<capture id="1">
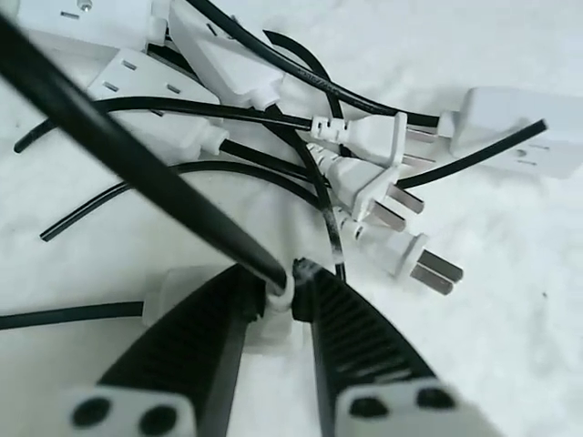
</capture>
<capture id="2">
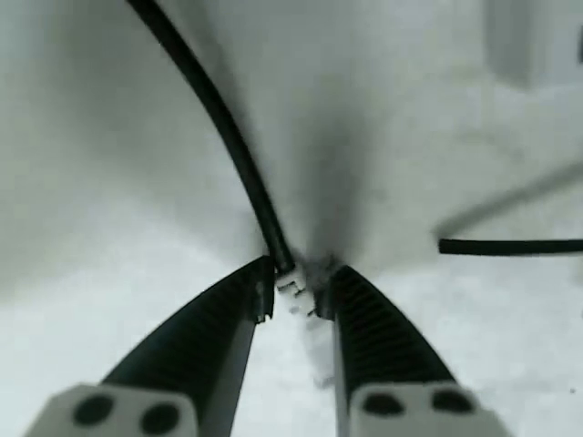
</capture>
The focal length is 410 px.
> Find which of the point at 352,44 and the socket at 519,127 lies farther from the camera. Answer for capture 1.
point at 352,44
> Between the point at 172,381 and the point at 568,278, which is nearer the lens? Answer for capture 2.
point at 172,381
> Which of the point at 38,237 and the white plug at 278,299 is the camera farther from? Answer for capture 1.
point at 38,237
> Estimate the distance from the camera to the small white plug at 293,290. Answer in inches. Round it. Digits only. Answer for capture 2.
5
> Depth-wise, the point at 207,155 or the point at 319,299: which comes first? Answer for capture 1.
point at 319,299
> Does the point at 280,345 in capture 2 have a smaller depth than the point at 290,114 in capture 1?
yep
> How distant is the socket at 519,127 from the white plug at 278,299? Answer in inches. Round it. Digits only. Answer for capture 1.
4
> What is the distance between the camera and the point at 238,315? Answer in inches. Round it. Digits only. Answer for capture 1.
4
